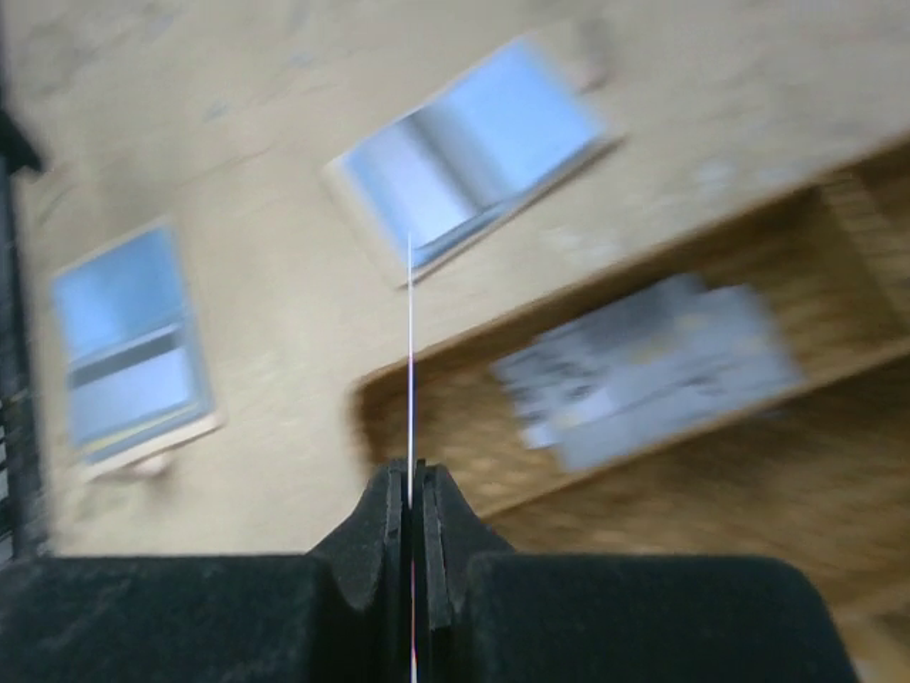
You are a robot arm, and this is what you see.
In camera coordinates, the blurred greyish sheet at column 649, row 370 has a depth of 12.8 in.
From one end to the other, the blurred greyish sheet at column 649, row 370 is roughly 5.6 in.
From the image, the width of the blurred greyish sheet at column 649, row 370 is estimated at 2.9 in.
